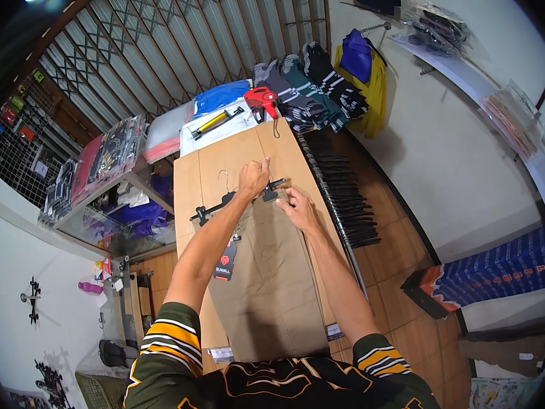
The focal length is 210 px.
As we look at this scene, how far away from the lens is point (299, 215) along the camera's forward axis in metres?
0.524

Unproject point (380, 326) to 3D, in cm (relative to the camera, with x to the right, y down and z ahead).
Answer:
(78.5, 87.3, 117.8)

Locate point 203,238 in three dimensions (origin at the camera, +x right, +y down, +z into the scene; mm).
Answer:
(-131, 64, 379)

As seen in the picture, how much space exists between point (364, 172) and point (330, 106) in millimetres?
923

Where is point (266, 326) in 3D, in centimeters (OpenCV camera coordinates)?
(-1.4, 31.8, 47.9)

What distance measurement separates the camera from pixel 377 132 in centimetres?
135.0

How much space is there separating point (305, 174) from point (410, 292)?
124.2 centimetres

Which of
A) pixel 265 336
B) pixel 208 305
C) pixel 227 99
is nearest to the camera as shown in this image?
pixel 265 336

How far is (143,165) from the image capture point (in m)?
1.009

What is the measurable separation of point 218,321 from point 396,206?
60.26 inches

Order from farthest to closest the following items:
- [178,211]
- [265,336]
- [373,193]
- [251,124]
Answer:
1. [373,193]
2. [251,124]
3. [178,211]
4. [265,336]

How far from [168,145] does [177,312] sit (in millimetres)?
934

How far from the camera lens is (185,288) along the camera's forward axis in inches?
11.35

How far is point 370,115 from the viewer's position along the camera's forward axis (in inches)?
48.42

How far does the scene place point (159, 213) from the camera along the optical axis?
1.195 meters

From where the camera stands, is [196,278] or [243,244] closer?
[196,278]

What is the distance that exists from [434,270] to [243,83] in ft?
5.427

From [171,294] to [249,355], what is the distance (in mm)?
334

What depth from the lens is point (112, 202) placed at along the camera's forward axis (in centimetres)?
106.5

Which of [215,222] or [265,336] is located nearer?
[215,222]

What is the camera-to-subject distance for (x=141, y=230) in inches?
52.85

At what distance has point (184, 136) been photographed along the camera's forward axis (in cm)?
87.3

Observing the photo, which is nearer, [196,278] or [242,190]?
[196,278]
